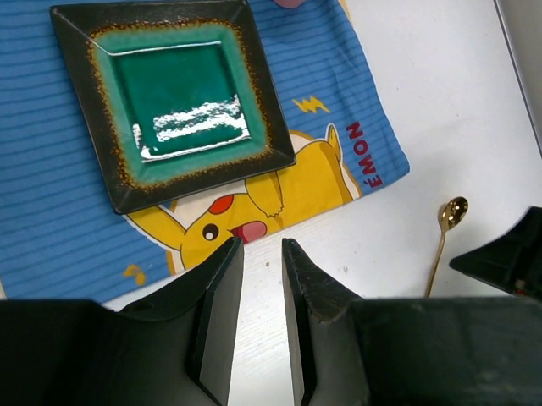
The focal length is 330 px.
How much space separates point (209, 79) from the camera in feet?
1.23

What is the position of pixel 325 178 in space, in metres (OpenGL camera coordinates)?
(0.067, 0.038, -0.426)

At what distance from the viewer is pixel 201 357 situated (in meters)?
0.07

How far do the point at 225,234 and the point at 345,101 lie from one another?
23.9cm

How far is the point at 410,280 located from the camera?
468mm

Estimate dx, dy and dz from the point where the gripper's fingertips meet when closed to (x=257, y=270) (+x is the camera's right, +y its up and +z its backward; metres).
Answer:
(-0.012, -0.057, -0.238)

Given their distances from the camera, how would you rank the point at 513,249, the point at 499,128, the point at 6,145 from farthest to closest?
the point at 499,128, the point at 513,249, the point at 6,145

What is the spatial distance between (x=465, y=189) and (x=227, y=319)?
52.8 cm

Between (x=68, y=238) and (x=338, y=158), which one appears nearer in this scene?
(x=68, y=238)

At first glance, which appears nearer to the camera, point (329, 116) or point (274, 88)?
point (274, 88)

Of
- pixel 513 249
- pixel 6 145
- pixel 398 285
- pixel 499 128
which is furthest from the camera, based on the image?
pixel 499 128

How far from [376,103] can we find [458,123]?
0.564ft

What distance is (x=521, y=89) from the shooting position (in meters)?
0.61

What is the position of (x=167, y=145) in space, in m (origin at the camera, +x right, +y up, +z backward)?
(-0.113, 0.066, -0.351)

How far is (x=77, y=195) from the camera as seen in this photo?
1.059 ft

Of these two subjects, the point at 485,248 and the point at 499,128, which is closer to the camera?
the point at 485,248

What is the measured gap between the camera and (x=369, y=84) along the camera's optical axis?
45.7 cm

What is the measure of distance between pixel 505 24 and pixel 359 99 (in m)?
0.40

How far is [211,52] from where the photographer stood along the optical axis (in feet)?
1.23

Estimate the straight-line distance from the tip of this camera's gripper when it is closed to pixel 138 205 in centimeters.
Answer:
21.8

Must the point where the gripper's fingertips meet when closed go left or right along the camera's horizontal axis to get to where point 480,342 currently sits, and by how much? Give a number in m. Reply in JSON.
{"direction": "right", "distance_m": 0.026}

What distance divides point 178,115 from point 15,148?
15.4 cm

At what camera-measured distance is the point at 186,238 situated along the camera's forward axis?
1.176ft

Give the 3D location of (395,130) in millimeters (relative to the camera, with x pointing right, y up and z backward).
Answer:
(177, 112, -481)

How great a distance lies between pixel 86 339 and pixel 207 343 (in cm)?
4.8

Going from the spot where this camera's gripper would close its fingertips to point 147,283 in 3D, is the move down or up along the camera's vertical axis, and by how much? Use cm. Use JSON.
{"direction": "down", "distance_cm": 6.2}

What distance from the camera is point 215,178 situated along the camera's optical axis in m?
0.36
